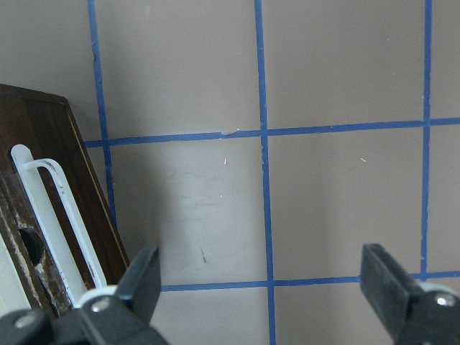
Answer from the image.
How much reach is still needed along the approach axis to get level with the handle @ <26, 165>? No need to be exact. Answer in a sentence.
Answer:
Measured along the approach axis, the fingertips are short of the handle @ <26, 165> by 18 centimeters.
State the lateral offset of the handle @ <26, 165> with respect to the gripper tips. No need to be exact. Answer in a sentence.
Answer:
The lateral shift required before the jaws line up with the handle @ <26, 165> is 23 centimeters to the left.
